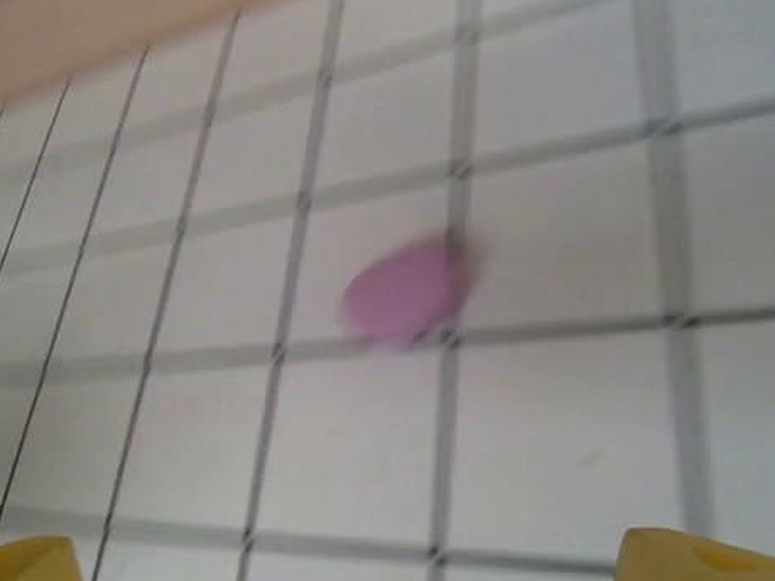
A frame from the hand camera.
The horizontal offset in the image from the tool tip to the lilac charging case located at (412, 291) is 3.5 centimetres right.
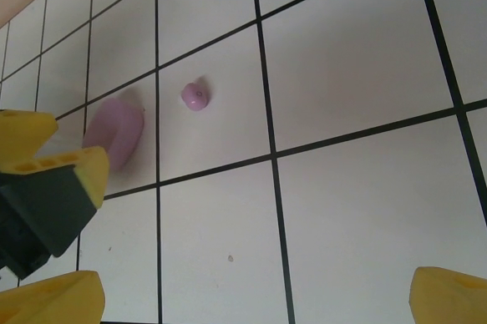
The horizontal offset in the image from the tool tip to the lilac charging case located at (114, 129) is 12.0 centimetres left.
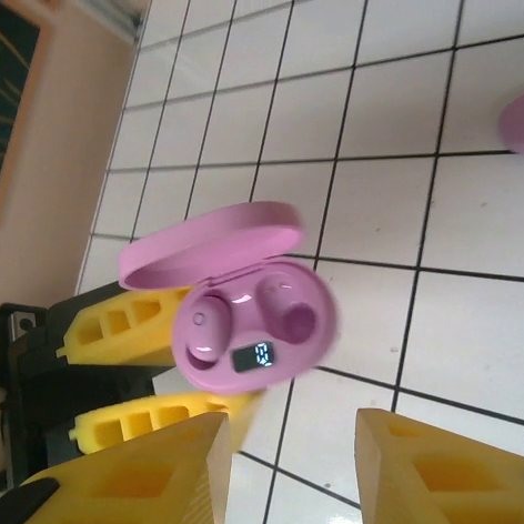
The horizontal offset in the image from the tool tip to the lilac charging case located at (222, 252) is 2.2 centimetres left.
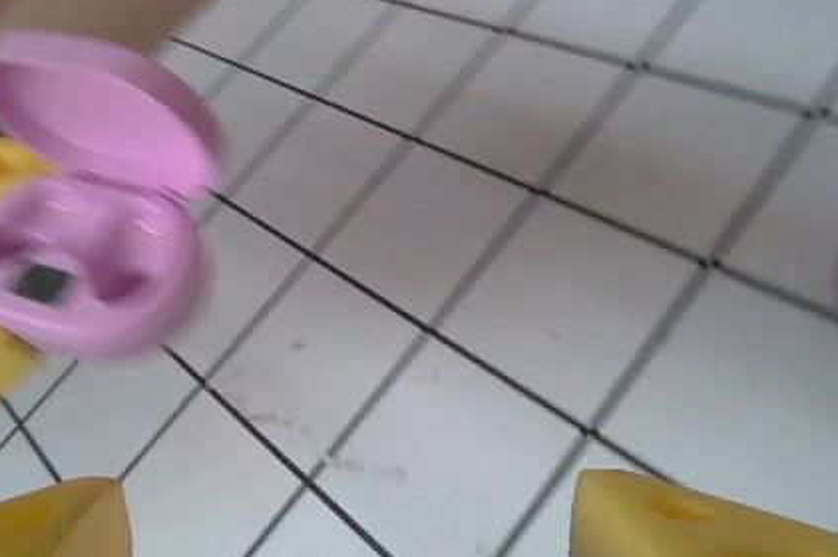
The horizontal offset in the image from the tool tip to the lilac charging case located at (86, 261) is 5.3 centimetres left.
